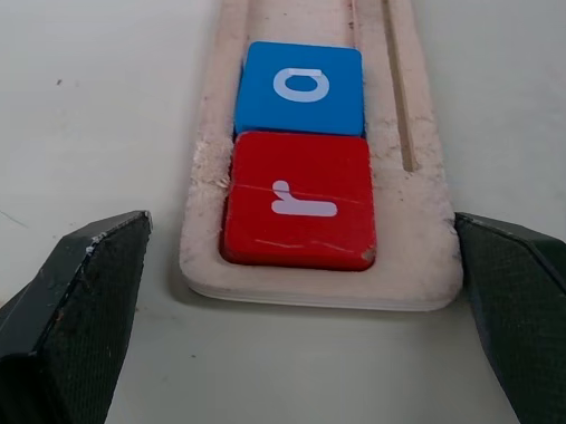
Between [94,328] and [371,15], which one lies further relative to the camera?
[371,15]

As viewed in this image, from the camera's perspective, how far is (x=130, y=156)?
10.6 cm

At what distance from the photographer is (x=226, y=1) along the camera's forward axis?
0.130 metres

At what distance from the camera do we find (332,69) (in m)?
0.111

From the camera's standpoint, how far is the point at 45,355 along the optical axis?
0.183ft

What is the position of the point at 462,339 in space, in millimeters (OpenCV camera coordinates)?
(36, 26, 90)

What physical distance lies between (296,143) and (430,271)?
39 millimetres

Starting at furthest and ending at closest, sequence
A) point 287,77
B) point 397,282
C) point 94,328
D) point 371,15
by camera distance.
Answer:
point 371,15 > point 287,77 > point 397,282 > point 94,328

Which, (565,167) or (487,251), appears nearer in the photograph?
(487,251)

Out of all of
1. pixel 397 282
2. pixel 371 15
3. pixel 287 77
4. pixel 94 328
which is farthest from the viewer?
pixel 371 15

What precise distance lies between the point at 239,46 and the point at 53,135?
0.180 feet

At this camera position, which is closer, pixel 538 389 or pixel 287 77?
pixel 538 389

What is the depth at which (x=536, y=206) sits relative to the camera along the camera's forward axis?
0.104 m

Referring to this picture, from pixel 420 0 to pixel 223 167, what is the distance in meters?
0.090

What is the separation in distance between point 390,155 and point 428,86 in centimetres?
2.8

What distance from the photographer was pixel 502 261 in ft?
0.271

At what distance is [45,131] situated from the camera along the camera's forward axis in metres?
0.108

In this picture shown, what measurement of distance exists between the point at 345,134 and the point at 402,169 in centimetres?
1.6

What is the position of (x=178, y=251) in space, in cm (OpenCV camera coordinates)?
(-2.3, 0.9, 9.6)

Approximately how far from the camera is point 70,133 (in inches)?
4.23

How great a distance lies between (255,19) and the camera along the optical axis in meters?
0.130

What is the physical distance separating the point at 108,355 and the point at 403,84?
9.6cm

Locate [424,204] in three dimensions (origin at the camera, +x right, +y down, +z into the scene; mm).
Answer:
(31, -2, 99)
